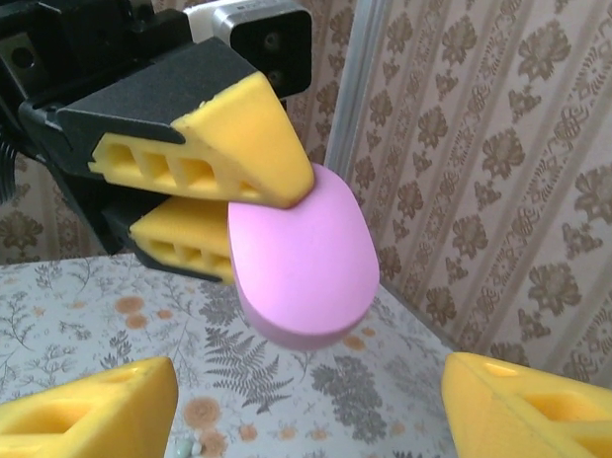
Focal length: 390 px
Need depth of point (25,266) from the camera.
598 mm, roughly.

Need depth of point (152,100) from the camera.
106 mm, roughly.

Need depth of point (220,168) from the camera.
105 mm, roughly.

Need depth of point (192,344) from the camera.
514 mm, roughly.

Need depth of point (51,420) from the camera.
71 mm, roughly.

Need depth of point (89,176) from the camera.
122 mm, roughly.

